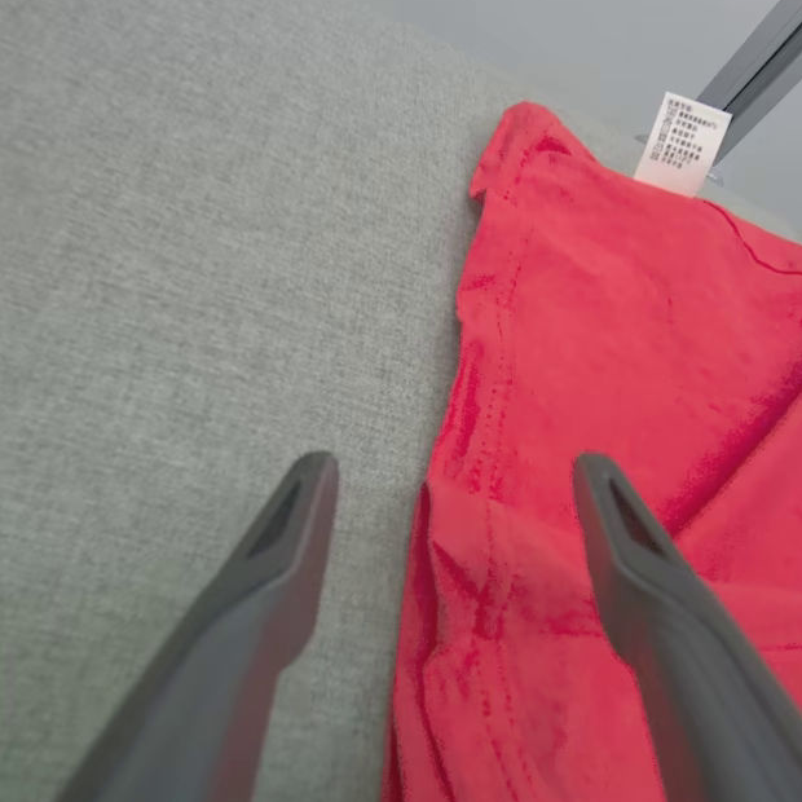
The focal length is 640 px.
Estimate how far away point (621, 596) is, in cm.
8.2
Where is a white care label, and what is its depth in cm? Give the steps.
Position in the image: (686, 137)
Edges: (651, 134), (715, 158)
Size in the image = sqrt((715 - 651)^2 + (158 - 134)^2) = 68 px
Actual size ≈ 2.6 cm
Depth = focal length * actual size / size in the image = 640 * 2.6 / 68 = 24.5 cm
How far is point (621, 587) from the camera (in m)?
0.081
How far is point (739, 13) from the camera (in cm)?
49.5
